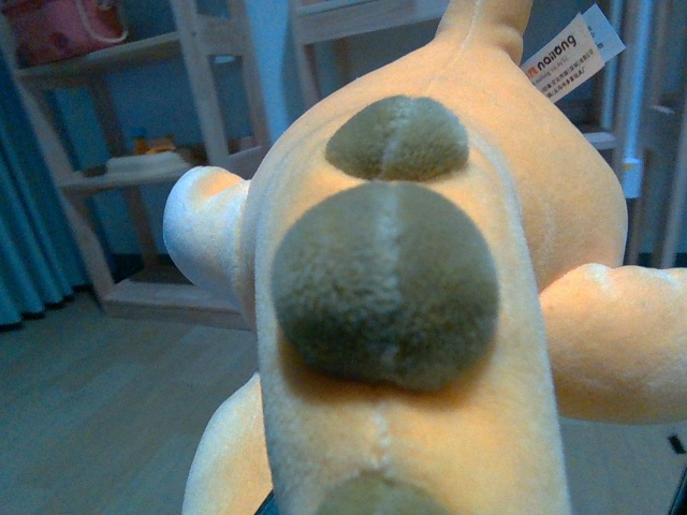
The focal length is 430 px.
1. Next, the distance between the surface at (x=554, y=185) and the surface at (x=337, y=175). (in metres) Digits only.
0.066
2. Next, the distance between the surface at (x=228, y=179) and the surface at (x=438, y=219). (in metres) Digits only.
0.102
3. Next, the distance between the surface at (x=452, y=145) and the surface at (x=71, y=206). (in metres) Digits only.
1.564
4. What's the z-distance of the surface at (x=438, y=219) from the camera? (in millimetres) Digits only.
55
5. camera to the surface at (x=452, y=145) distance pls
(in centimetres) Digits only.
6.4
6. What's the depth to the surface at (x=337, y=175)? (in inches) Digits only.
2.5
